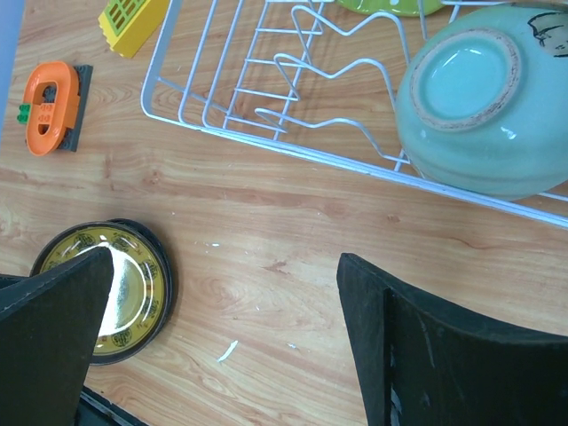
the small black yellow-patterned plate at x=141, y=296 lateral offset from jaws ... 9.8 centimeters left
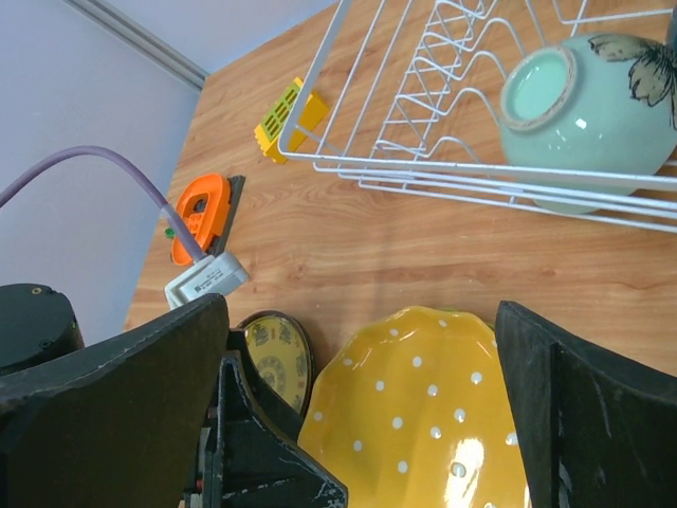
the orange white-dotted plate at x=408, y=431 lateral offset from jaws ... 2.8 centimeters right
